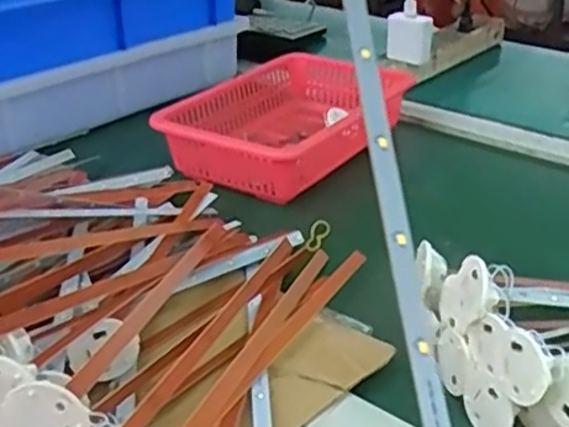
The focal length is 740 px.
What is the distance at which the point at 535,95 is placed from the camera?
898 mm

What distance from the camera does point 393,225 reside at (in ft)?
0.736

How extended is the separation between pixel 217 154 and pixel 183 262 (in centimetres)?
20.2

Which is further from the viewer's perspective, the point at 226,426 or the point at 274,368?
the point at 274,368

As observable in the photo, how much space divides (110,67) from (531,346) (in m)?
0.577

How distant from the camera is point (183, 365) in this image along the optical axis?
40.6cm

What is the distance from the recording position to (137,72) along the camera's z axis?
2.784 feet

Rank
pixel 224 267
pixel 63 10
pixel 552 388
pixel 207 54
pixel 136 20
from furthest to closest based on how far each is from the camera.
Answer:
pixel 207 54 → pixel 136 20 → pixel 63 10 → pixel 224 267 → pixel 552 388

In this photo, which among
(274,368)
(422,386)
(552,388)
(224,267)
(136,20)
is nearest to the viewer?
(422,386)

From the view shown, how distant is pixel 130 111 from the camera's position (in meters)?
0.889

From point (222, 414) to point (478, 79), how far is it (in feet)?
2.289

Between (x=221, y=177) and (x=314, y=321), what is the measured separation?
0.862ft

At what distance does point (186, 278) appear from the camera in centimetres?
50.1

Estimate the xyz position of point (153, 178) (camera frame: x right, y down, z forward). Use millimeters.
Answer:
(-118, -32, 674)

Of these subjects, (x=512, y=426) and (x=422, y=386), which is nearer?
(x=422, y=386)

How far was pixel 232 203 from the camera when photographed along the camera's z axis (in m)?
0.651

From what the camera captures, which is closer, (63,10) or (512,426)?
(512,426)

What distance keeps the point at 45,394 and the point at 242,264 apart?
0.831ft

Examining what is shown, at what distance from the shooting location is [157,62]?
864 mm

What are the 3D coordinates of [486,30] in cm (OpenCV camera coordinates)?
(28.8, -26.1, 104.3)

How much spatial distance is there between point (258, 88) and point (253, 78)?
0.012m

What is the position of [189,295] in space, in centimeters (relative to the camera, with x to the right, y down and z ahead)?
(-6.6, 5.7, 51.5)

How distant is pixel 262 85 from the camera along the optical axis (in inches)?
32.14
